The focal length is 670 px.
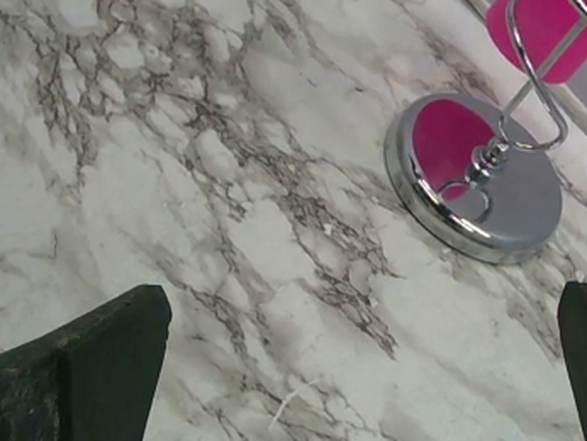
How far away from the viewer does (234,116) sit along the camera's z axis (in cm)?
45.2

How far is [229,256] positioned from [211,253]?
1.1 cm

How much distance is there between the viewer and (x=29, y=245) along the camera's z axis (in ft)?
1.175

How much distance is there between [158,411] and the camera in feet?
1.093

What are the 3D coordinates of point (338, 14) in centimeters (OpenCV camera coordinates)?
(3.8, -17.0, 55.2)

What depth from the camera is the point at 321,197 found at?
17.29 inches

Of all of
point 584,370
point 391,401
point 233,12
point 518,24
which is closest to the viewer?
point 584,370

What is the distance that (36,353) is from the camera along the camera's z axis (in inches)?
4.24

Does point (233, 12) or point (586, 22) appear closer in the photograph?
point (586, 22)

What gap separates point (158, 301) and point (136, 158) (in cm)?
26.8

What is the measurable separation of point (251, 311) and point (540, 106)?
14.08 inches

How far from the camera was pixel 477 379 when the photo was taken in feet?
1.318

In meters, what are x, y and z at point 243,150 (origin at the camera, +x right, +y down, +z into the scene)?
(-0.031, -0.045, 0.438)

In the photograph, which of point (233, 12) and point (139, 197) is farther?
point (233, 12)

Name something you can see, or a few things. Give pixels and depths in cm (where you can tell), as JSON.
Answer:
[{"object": "glass", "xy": [542, 11]}, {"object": "rack", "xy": [479, 185], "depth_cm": 46.7}]

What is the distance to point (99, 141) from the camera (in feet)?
1.332

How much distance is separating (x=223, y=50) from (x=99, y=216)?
165 millimetres

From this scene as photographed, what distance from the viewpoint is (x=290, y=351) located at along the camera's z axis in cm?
37.2
